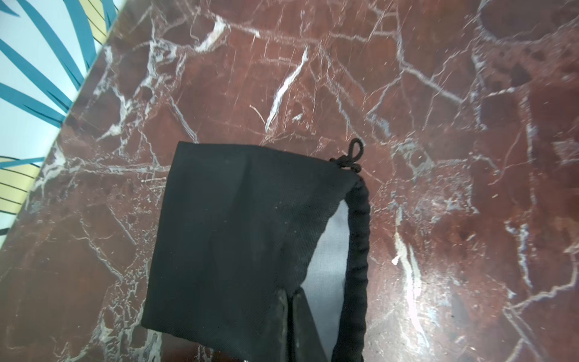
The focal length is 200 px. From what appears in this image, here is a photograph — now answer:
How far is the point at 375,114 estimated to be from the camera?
25.6 cm

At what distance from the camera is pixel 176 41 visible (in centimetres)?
32.4

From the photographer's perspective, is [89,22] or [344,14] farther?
[89,22]

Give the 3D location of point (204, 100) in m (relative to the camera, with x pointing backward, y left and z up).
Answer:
(-0.293, 0.121, 0.108)

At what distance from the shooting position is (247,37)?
307mm

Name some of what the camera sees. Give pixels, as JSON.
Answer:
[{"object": "flat black pouch", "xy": [238, 226]}]

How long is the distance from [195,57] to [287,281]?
34.5 centimetres

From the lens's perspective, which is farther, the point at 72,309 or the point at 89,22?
the point at 89,22

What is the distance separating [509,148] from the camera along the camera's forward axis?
0.23 meters

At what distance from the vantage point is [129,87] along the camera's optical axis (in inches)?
12.47

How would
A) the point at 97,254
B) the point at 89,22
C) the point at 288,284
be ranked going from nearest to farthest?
the point at 288,284
the point at 97,254
the point at 89,22

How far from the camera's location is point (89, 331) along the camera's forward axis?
0.24 meters

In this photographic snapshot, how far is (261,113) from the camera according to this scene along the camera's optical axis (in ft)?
0.91

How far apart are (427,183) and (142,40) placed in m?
0.47

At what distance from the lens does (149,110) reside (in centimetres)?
30.2

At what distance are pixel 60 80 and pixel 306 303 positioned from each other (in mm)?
500

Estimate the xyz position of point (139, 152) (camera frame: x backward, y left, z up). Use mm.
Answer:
(-289, 213, 37)

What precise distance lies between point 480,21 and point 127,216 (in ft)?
1.71
